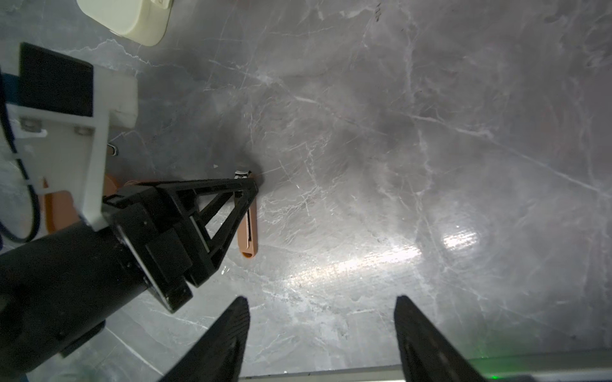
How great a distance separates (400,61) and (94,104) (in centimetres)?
20.0

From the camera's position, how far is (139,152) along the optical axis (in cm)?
27.4

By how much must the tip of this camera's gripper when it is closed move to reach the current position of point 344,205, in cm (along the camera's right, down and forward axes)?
(3.0, -3.5, 10.3)

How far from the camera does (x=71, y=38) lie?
289mm

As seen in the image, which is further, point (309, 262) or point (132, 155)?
point (132, 155)

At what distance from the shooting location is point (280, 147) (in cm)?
21.1

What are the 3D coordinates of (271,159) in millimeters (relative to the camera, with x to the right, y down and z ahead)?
(-40, -26, 215)

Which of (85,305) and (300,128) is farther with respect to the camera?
(300,128)

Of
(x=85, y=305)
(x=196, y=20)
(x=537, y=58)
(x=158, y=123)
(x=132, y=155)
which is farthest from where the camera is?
(x=132, y=155)

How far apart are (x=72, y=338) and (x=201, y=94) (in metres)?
0.21

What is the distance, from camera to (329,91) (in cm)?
19.0

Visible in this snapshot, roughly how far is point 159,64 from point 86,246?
212 millimetres

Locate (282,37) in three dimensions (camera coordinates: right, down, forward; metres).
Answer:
(-0.027, -0.129, 0.197)

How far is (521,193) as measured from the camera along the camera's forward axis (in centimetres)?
15.5

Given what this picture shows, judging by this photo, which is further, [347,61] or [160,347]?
[160,347]

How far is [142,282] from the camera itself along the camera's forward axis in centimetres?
13.0

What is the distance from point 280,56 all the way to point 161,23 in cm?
14.3

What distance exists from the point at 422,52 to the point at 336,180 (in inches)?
4.51

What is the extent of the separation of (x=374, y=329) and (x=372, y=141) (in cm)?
16.3

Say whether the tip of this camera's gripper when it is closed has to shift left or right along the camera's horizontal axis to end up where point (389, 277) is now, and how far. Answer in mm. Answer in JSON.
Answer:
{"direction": "right", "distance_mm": 69}

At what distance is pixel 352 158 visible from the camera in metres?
0.19

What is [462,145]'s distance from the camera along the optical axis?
163 millimetres

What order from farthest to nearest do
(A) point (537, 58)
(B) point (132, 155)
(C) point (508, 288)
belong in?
(B) point (132, 155), (C) point (508, 288), (A) point (537, 58)

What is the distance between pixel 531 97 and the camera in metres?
0.15

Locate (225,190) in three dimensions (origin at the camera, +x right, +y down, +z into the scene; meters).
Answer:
(-0.074, 0.002, 0.185)

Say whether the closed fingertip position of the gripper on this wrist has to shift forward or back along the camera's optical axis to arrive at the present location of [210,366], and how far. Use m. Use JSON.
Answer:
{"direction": "back", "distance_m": 0.019}

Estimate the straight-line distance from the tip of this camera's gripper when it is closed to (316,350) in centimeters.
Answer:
17.1
